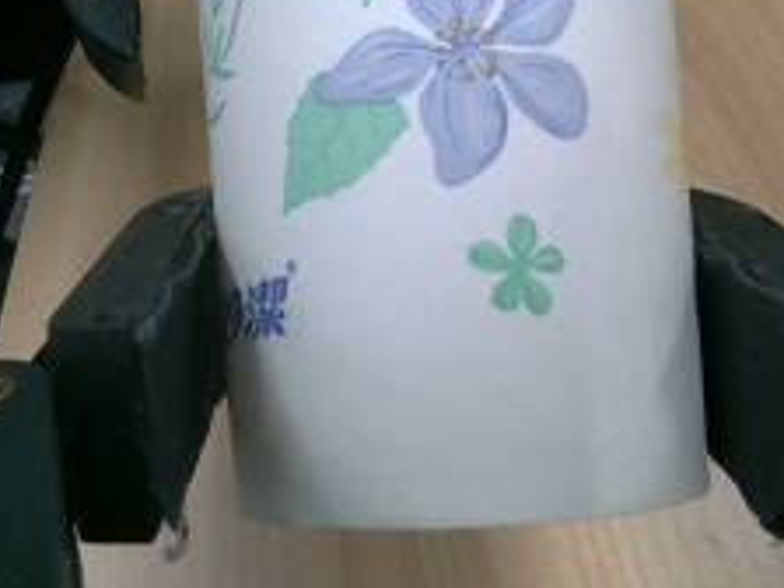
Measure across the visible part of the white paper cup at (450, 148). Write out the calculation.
True span ≈ 5.1 cm
Endpoints: (213, 162), (678, 135)
Span in pixels = √((678 - 213)² + (162 - 135)²) = 466 px
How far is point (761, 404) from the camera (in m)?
0.075
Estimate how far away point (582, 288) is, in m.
0.073
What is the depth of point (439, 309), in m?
0.072
